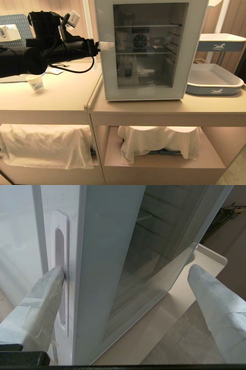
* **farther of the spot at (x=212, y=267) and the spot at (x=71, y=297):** spot at (x=212, y=267)
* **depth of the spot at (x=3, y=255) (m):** 0.23
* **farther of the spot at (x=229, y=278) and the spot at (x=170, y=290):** spot at (x=229, y=278)
